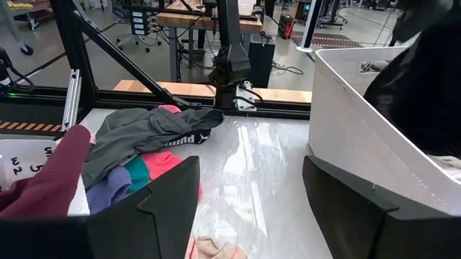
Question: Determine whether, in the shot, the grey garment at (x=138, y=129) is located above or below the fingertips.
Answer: Above.

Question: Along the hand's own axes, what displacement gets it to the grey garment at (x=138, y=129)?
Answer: 19.4 centimetres left, 11.1 centimetres down and 33.9 centimetres forward.

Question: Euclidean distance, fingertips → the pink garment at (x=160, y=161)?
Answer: 38.4 centimetres.

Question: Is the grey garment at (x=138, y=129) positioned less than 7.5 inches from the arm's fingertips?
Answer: No.

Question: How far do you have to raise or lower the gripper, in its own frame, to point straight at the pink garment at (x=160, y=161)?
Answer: 16.8 centimetres down.

